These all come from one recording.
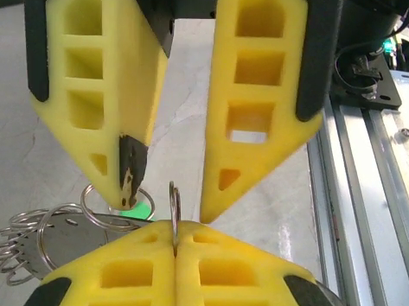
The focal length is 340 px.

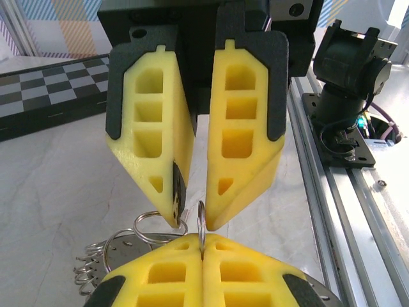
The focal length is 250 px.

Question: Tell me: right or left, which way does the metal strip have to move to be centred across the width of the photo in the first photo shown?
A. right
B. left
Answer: B

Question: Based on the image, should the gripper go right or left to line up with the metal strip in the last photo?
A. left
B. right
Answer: B

